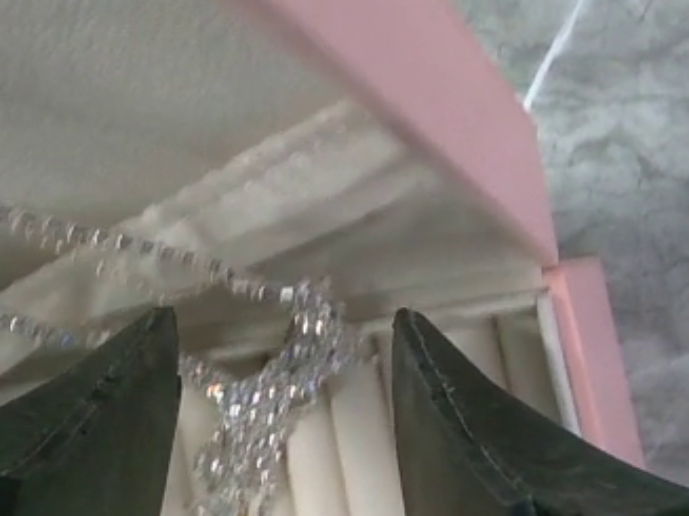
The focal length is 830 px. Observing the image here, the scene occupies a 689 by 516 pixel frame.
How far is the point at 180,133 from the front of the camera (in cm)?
11.9

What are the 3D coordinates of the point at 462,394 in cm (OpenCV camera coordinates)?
(1.4, 1.6, 10.2)

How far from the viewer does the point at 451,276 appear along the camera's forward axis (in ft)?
0.546

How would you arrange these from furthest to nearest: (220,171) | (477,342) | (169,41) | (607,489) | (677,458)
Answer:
(677,458), (477,342), (220,171), (169,41), (607,489)

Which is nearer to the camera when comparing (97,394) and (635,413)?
(97,394)

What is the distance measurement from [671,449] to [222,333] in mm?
125

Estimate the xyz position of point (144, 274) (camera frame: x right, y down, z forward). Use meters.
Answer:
(-0.036, 0.003, 0.147)

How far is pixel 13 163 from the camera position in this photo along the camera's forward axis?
0.400ft

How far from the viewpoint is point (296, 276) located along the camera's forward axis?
0.521ft

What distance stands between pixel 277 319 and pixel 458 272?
0.039m

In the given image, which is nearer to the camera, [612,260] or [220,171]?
[220,171]

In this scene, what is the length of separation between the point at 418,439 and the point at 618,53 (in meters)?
0.157

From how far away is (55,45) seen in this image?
9.5cm

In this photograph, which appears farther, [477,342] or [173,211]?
[477,342]

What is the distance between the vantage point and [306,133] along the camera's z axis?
121 millimetres

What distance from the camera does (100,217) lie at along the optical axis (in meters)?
0.143

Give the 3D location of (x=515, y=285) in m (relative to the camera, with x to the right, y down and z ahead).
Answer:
(0.033, 0.005, 0.162)

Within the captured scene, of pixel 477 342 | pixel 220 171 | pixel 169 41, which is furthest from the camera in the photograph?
pixel 477 342

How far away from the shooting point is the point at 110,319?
16.0 centimetres

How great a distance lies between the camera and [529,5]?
0.769 ft

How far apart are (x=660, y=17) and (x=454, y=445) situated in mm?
175

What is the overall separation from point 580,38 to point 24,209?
16.0 centimetres

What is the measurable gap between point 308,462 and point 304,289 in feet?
0.155
